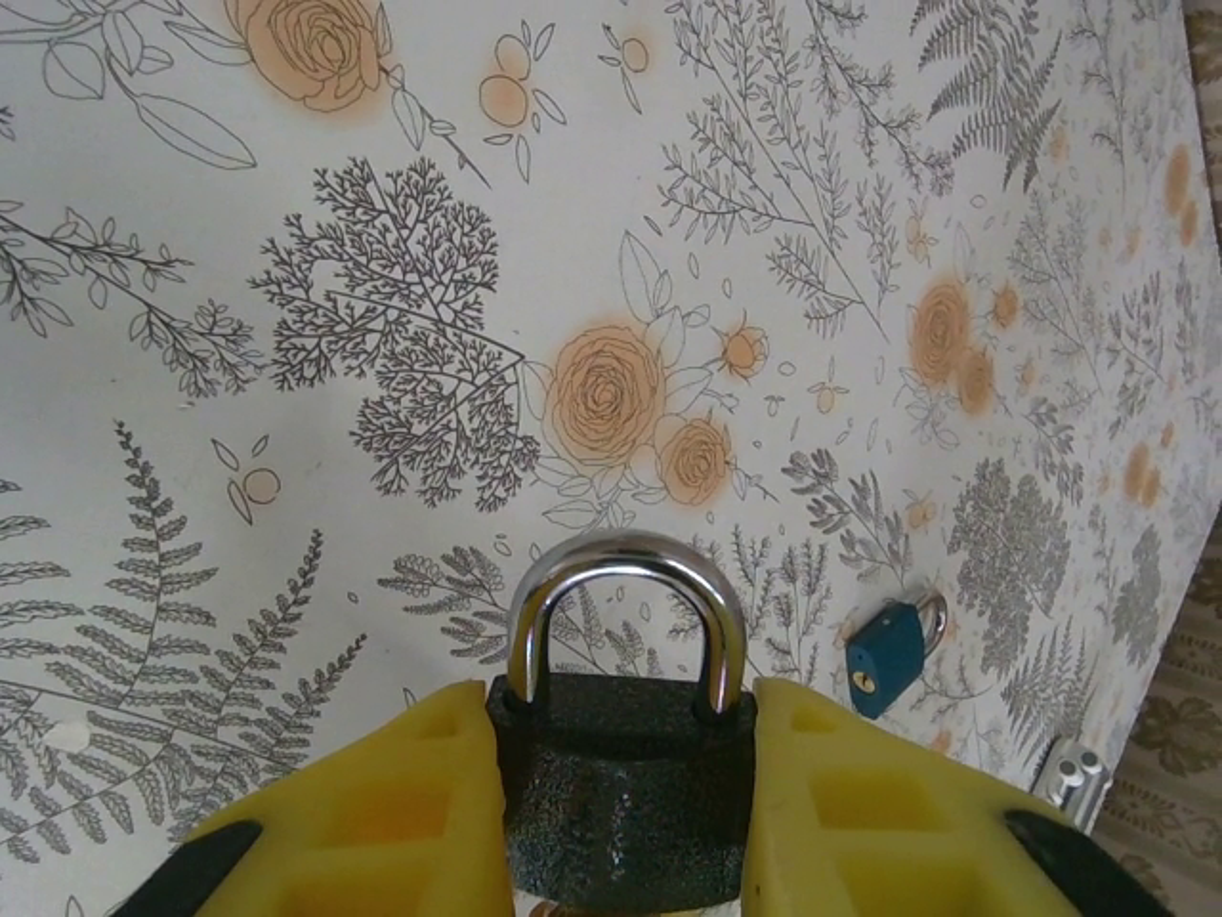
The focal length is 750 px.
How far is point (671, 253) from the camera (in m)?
0.212
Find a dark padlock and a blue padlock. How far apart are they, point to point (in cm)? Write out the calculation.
Dark padlock: at (625, 772), depth ≈ 7.6 cm
Blue padlock: at (888, 650), depth ≈ 30.3 cm
Gap in the image plane ≈ 11.9 cm
Depth gap = 30.3 − 7.6 = 22.7 cm
Straight-line distance = √(gap in the image plane² + depth gap²) = √(11.9² + 22.7²) = 25.6 cm
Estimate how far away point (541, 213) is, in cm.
18.4
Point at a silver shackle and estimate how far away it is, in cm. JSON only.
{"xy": [621, 553], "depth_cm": 8.1}
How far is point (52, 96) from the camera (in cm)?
12.3
